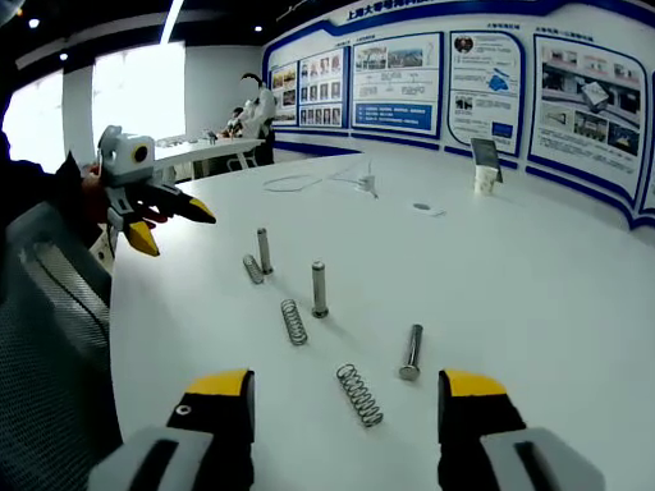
How far back from the spot at pixel column 340, row 138 is the spot at pixel column 284, row 85 along the optical axis (millimetres)?
603 millimetres
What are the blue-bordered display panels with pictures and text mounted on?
The white wall
How much distance separates the camera from the spot at pixel column 338, row 267 (millimetres)?
346 millimetres
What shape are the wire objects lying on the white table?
Coiled, like a helix
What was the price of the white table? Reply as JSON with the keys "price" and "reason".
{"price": null, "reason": "The photo can't show what the table cost."}
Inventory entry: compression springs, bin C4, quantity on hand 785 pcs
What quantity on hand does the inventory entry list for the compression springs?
785 pcs
